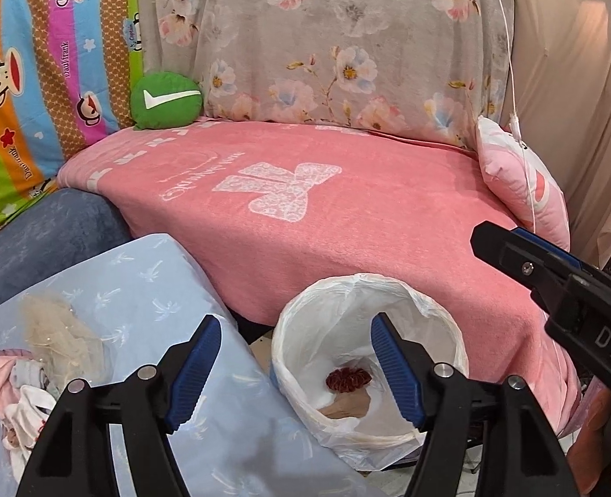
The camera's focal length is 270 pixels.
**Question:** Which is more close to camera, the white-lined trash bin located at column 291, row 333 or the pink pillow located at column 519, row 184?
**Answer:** The white-lined trash bin.

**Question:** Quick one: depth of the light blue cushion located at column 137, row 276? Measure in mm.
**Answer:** 389 mm.

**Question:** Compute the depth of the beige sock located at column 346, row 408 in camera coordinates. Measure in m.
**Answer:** 0.431 m.

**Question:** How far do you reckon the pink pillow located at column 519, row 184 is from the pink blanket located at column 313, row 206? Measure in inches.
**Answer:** 19.4 in.

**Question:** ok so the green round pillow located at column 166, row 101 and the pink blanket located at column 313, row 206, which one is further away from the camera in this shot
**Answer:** The green round pillow.

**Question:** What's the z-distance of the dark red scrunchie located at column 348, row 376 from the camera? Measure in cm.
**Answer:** 48.2 cm.

